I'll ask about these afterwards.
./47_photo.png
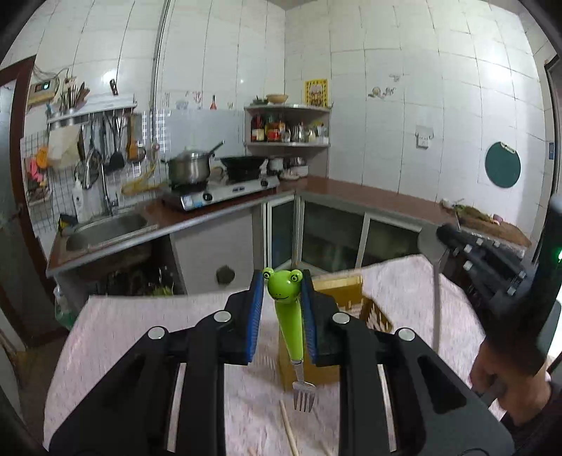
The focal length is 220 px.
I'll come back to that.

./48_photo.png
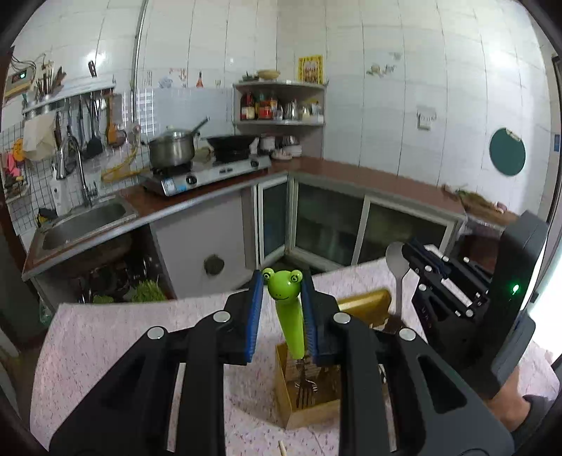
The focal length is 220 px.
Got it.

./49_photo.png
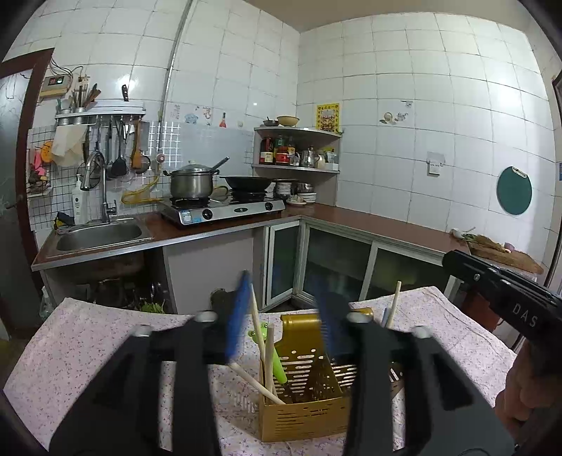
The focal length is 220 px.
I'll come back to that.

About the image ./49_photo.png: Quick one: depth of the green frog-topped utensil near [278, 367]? 7.5 in
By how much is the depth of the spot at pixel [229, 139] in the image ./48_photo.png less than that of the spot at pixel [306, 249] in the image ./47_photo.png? 18.9 in
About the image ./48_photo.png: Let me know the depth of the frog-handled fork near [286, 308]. 4.9 in
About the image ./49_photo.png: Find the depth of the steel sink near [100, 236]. 28.7 in
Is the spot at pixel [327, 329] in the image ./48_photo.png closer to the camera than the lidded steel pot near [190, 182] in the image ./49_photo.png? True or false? True
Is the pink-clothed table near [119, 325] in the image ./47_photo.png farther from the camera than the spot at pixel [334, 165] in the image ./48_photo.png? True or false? False
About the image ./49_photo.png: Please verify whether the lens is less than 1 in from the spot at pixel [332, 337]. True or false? False
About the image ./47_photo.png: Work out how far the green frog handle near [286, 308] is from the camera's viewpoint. 4.8 in
